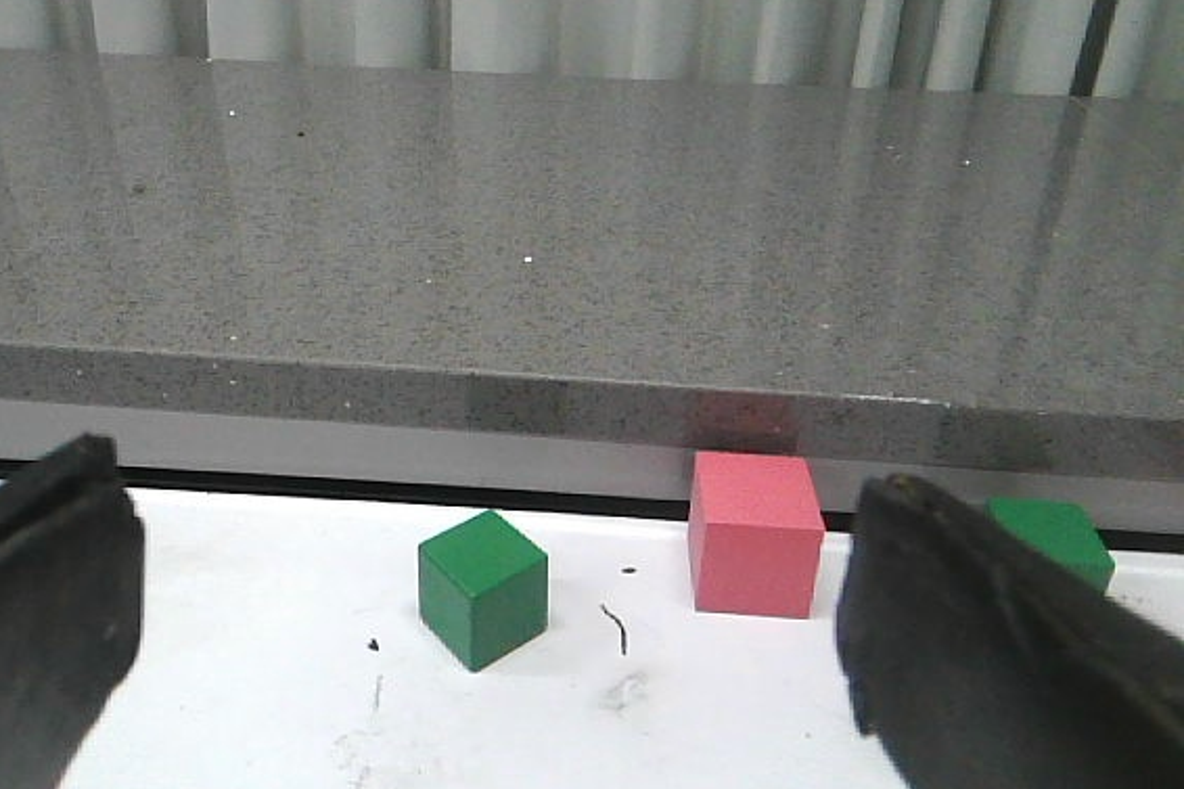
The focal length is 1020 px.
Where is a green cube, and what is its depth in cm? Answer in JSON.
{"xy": [480, 570], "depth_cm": 50.1}
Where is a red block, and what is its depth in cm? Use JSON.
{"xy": [754, 528], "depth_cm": 51.8}
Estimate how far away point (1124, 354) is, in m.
0.607
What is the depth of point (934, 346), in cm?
61.2
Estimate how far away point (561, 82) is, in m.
1.114
